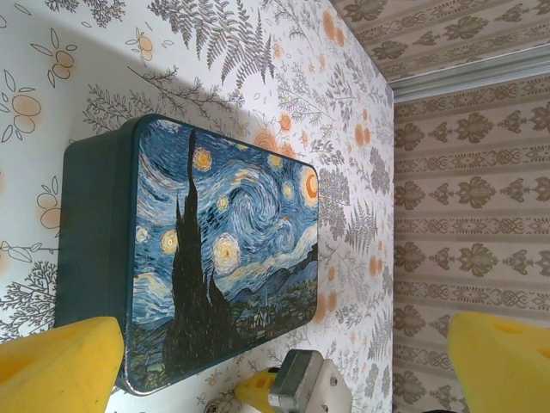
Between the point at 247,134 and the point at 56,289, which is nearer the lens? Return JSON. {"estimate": "point at 56,289"}
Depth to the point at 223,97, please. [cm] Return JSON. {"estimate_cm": 30.2}
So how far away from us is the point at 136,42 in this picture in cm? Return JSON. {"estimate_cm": 23.1}
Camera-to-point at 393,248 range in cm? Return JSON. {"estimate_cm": 77.9}
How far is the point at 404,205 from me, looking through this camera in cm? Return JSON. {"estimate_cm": 77.9}
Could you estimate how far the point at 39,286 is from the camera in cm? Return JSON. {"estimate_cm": 17.9}
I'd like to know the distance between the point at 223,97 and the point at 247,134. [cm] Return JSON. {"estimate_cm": 4.3}
